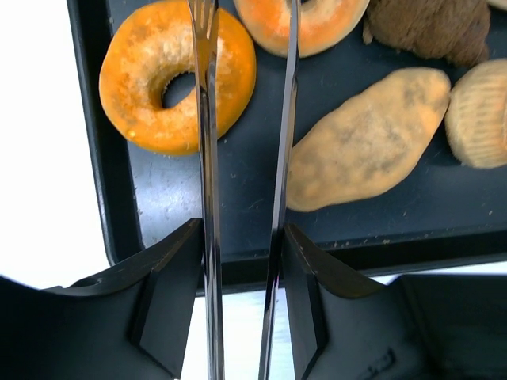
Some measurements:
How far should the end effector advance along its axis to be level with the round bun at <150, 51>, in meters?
0.088 meters ahead.
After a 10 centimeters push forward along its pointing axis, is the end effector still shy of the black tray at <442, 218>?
No
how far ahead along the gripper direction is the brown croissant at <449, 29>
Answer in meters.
Approximately 0.109 meters.
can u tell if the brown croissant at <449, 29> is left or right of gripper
Right, that's it.
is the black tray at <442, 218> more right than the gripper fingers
Yes
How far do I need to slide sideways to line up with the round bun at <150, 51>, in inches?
About 2.0 inches to the left.
